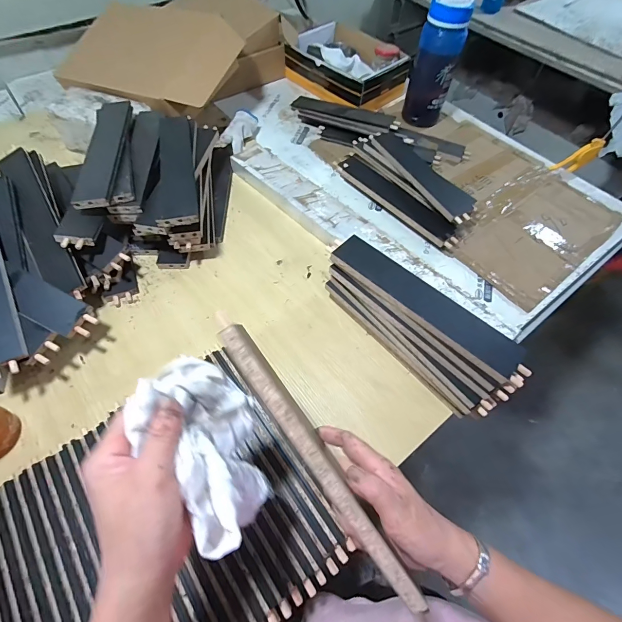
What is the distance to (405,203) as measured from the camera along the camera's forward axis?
2.387 ft

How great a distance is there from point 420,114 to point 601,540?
1.55m

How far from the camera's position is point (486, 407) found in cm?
46.0

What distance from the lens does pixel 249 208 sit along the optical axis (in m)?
0.74

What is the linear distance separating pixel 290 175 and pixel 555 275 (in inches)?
22.85

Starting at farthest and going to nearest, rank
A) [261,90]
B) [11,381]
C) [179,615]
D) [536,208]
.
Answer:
1. [261,90]
2. [536,208]
3. [11,381]
4. [179,615]

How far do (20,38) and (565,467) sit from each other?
7.548 feet

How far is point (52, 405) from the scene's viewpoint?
1.682 ft

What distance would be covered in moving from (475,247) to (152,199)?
0.63 m

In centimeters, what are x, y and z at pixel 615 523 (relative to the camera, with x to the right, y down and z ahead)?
(111.4, 77.8, 126.6)

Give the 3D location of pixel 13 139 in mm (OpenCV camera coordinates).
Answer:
(-719, -413, 836)

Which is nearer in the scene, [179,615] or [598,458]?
[179,615]

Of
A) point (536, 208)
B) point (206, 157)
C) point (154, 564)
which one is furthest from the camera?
point (536, 208)

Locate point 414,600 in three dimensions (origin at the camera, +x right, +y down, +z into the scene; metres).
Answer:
(0.086, 0.239, 0.285)

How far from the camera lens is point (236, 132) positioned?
0.81m

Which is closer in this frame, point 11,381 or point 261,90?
point 11,381

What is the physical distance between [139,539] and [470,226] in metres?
0.77

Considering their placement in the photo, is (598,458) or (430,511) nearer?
(430,511)

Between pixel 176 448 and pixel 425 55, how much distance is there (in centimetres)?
98.5

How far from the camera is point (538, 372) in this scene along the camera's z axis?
146.3 cm

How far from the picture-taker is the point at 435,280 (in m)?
0.60

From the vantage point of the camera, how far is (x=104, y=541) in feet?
0.73

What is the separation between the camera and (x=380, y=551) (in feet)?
0.94
